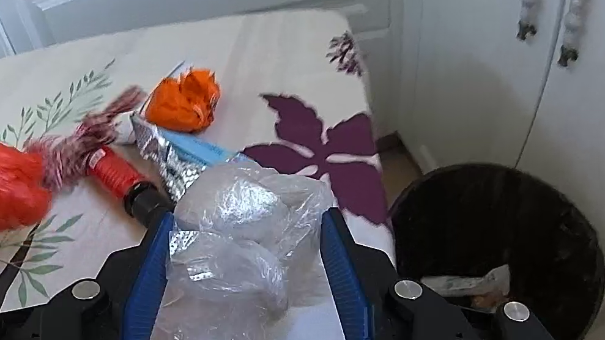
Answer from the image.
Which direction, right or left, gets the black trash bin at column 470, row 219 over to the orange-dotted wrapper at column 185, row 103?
left
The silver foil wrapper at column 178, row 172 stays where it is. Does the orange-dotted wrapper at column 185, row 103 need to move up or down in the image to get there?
down
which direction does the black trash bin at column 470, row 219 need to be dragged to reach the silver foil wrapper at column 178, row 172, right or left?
left
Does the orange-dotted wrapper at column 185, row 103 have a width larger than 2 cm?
yes
